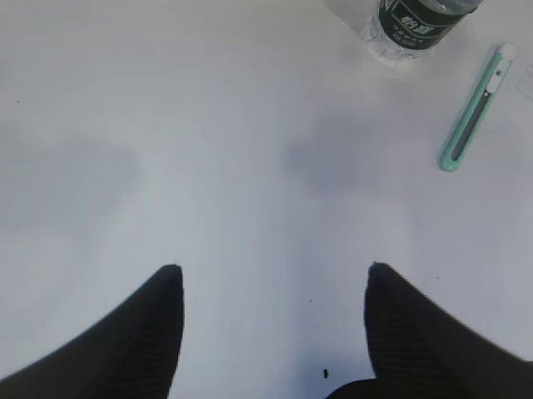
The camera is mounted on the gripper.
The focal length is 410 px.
**Question:** whats the distance to the bottle located at (402, 28) from the gripper fingers
Give it in mm.
**Answer:** 266

